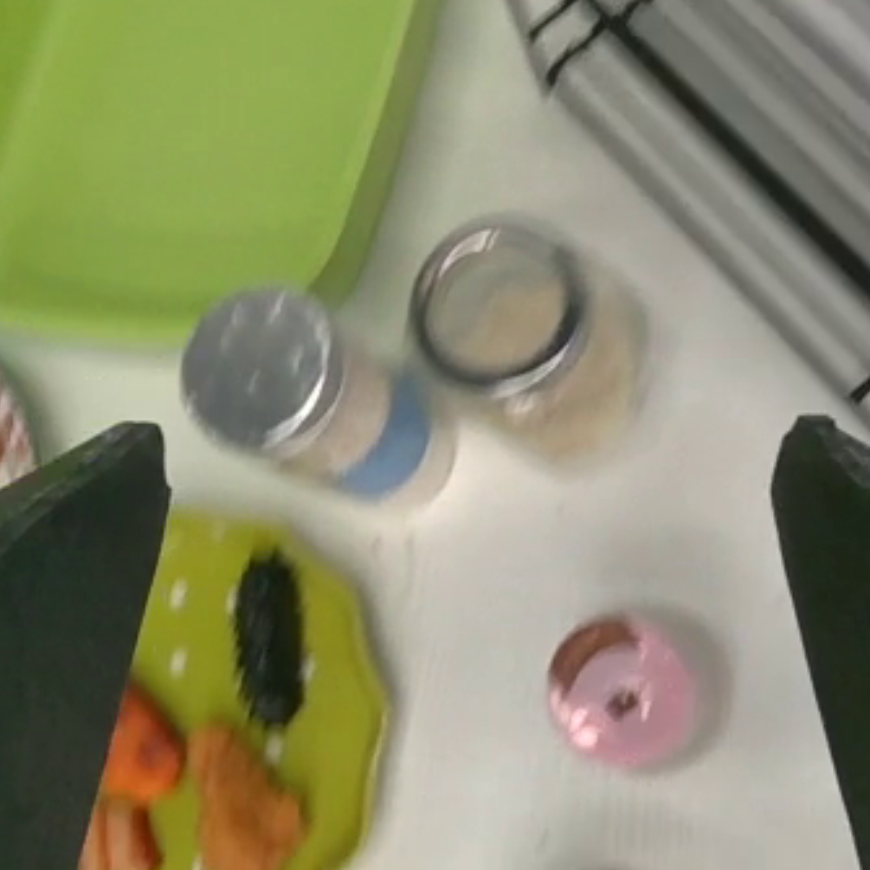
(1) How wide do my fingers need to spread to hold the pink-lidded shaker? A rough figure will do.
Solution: 46 mm
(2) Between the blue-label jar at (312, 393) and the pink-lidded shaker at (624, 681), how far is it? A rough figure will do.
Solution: 138 mm
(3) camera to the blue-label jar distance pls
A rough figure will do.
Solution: 373 mm
